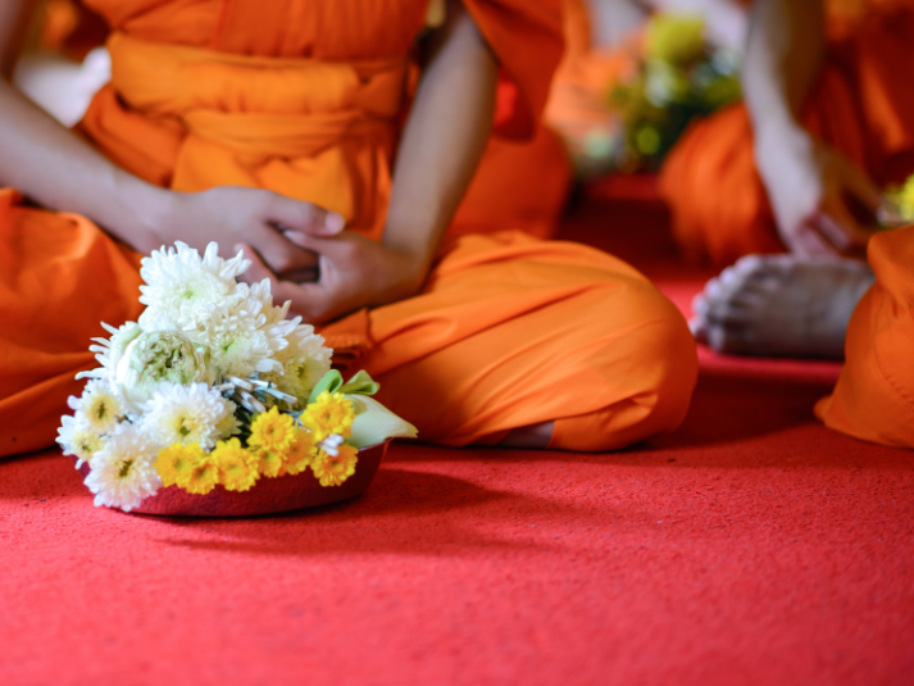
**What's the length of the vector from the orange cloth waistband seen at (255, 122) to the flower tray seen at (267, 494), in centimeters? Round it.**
38 cm

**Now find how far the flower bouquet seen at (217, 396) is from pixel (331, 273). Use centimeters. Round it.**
23 cm

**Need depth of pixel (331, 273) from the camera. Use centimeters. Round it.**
145 cm

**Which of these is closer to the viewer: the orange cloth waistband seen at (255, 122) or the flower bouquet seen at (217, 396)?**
the flower bouquet

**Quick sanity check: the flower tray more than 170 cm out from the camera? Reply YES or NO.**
NO

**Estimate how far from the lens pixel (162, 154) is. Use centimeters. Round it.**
157 cm

